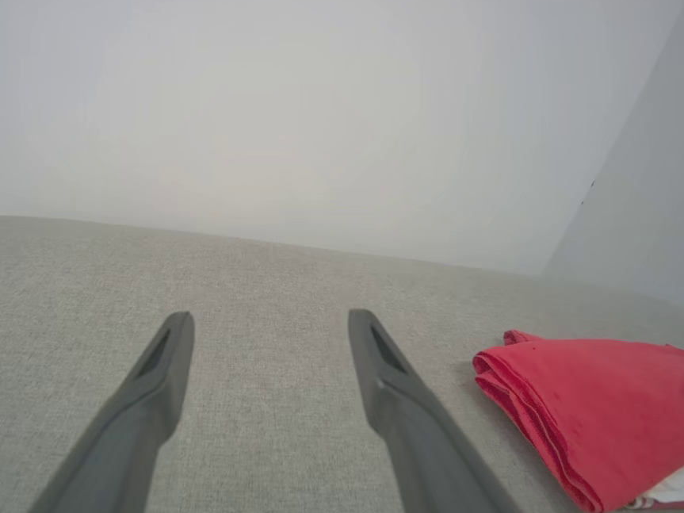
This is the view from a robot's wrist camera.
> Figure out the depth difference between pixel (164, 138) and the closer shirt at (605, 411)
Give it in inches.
10.8
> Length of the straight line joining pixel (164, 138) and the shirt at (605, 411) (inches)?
22.8
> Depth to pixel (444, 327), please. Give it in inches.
15.0
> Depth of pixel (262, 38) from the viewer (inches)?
20.5
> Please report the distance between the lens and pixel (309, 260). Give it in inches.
17.8
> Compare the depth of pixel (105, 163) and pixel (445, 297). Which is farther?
pixel (105, 163)
